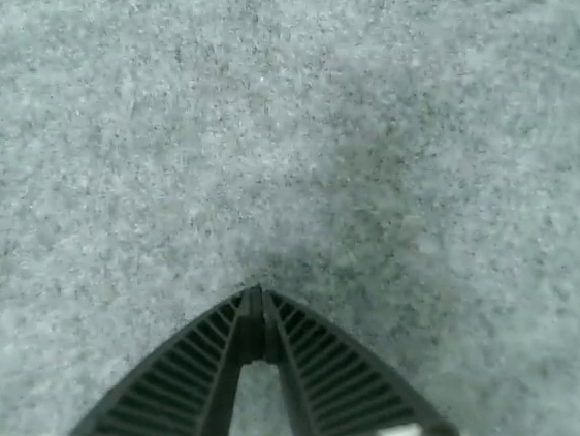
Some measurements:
Q1. Farther one, the spot at [440, 18] or the spot at [252, 232]?
A1. the spot at [440, 18]

Q2. So is the spot at [56, 258] further from the camera than 9 in, would you say?
A2. no

Q3. Tell me: the spot at [299, 236] or the spot at [395, 419], which is nearer the camera?
A3. the spot at [395, 419]

Q4. Please estimate how far the spot at [440, 18] lies from the spot at [252, 232].
A4. around 4.7 in

